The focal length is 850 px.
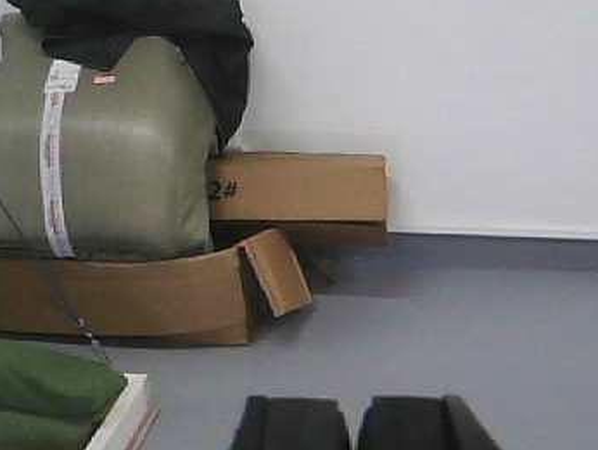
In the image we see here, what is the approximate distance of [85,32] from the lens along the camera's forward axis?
6.963 feet

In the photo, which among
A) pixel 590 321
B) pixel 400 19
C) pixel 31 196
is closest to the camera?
pixel 31 196

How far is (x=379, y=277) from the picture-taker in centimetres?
244.1

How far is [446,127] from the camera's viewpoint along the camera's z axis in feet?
7.74

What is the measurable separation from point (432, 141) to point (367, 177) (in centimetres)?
30.3

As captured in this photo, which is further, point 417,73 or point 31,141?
point 417,73

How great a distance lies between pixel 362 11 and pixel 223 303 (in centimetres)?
87.8

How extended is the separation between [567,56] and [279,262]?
0.94m

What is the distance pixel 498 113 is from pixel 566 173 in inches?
10.15

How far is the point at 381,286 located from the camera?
7.804 ft

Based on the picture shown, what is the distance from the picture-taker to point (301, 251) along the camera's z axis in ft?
8.05

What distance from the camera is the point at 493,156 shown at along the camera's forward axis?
236.7 centimetres

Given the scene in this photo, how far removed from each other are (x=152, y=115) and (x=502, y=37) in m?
0.94

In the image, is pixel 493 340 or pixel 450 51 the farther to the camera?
pixel 450 51

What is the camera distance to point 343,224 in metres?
2.17

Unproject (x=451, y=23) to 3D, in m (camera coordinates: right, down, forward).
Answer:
(0.408, -0.538, 2.267)

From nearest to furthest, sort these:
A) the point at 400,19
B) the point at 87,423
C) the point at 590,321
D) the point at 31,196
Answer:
the point at 87,423, the point at 31,196, the point at 590,321, the point at 400,19

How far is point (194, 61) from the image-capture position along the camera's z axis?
215.2cm

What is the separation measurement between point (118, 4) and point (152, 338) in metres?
0.81

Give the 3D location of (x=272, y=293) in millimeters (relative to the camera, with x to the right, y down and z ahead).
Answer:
(-62, 160, 2003)

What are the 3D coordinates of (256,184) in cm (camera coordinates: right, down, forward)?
(-10.8, -10.4, 221.4)

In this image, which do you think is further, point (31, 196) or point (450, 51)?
point (450, 51)

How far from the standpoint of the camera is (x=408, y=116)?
236.9 centimetres
